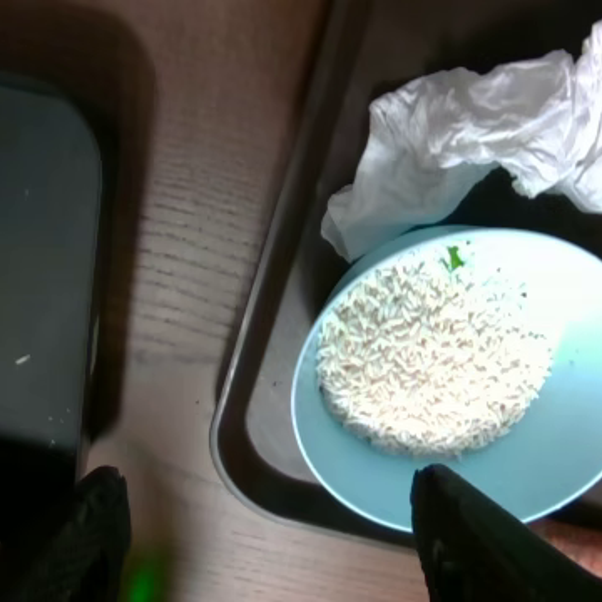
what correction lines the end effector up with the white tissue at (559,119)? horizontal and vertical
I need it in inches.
Right 3.4 inches, up 2.0 inches
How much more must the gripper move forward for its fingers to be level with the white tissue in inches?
About 3.6 inches
